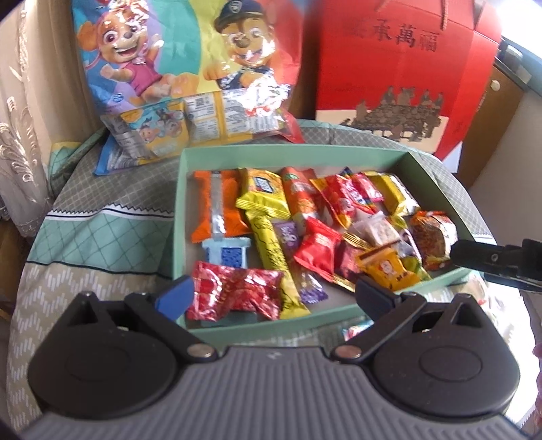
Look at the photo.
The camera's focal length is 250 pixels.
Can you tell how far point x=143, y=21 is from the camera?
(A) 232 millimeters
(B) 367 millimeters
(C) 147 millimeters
A
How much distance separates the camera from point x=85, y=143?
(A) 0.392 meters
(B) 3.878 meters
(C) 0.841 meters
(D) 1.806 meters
A
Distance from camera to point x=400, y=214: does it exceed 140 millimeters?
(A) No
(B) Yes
B
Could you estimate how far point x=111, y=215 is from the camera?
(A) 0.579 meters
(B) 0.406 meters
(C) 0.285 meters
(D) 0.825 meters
C
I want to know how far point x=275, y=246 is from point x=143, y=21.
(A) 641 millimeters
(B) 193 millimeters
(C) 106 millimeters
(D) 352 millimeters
D
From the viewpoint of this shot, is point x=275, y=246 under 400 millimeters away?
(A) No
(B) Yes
B
